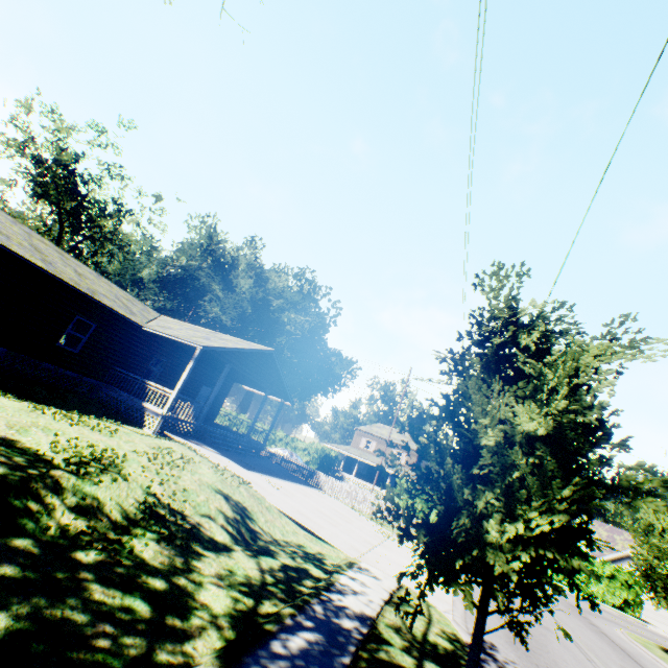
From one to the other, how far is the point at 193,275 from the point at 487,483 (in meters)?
69.3

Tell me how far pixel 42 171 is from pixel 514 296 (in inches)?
1830

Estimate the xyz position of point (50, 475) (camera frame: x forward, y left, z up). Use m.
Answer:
(6.08, 5.16, -2.58)

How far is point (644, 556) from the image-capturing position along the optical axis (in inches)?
696

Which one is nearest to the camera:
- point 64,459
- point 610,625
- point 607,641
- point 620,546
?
point 64,459

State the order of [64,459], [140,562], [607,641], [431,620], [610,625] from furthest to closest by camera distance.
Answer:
[610,625]
[607,641]
[431,620]
[64,459]
[140,562]

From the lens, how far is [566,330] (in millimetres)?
5227

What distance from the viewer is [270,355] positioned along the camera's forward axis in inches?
867

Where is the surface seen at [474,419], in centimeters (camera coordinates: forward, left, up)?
(437, -184, -111)

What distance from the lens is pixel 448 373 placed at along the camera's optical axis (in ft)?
22.3

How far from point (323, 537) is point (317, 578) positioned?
12.4 ft

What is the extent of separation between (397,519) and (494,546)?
140cm

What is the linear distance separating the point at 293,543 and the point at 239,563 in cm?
337

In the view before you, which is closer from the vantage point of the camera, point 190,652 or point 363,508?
point 190,652

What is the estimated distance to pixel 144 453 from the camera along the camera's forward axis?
9.57 m

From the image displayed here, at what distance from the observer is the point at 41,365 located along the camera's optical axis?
593 inches

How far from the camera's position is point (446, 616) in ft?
29.4

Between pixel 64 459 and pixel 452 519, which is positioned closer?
pixel 452 519

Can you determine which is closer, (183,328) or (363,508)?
(183,328)

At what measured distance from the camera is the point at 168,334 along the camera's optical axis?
1680cm

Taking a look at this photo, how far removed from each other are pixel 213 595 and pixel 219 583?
0.46m

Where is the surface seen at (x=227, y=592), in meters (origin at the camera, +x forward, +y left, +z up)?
(5.85, 1.87, -4.52)

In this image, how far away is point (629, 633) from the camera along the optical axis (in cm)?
1900
